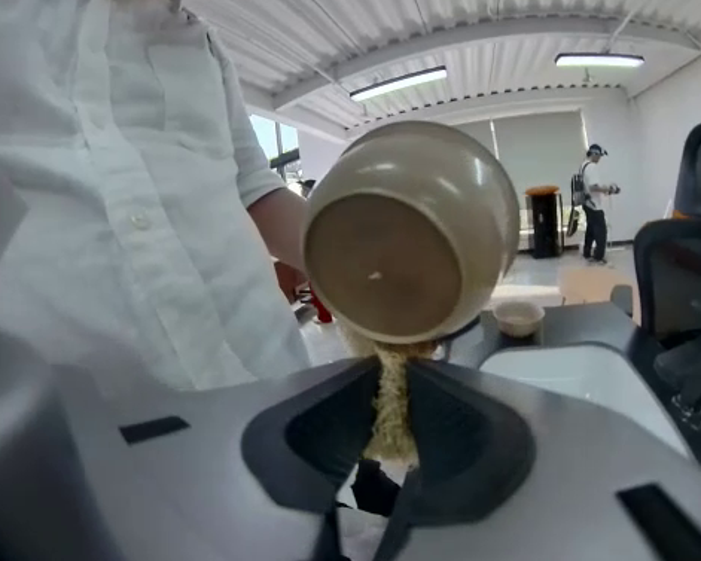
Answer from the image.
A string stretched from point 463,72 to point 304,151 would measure 3.28 m.
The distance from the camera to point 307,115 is 2.97 m.
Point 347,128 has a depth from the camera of 3.74 m.
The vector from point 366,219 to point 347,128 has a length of 4.65 m.
